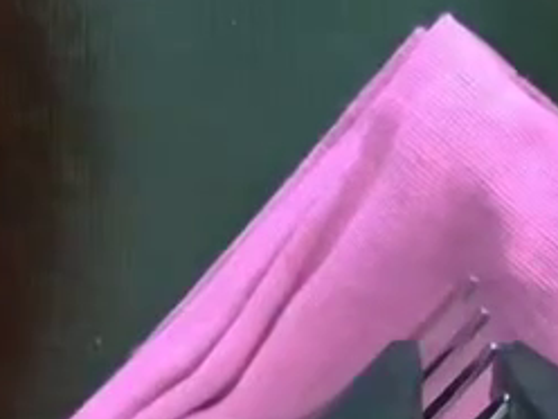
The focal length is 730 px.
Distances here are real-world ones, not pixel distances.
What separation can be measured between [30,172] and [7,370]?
0.138 ft

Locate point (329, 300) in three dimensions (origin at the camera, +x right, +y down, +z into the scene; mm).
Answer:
(8, 15, 116)

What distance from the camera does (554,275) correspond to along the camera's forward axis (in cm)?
10.2

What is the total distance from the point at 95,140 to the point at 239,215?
0.110ft

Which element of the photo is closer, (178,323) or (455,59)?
(455,59)

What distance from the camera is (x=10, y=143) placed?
0.521ft

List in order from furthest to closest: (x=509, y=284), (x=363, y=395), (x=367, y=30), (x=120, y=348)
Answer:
(x=120, y=348) > (x=367, y=30) > (x=509, y=284) > (x=363, y=395)

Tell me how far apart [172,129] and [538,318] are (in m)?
0.08

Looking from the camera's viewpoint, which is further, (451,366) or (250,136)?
(250,136)

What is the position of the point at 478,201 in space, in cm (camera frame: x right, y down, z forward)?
(3.0, -0.1, 10.5)

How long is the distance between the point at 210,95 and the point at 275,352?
0.162 feet

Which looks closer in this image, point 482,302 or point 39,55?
point 482,302

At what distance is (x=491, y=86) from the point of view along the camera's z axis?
4.27 inches

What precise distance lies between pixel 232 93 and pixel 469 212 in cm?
5.2

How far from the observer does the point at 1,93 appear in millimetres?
159

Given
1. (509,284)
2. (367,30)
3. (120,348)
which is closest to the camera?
(509,284)

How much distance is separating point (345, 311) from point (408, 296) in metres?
0.01

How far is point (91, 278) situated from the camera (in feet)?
0.50

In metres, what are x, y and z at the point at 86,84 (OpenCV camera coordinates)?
(-0.036, -0.024, 0.151)

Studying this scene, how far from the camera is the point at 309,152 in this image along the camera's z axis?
0.13 m

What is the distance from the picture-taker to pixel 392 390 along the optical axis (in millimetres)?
84

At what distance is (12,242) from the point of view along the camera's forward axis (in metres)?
0.16

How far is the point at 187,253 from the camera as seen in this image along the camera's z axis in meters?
0.14
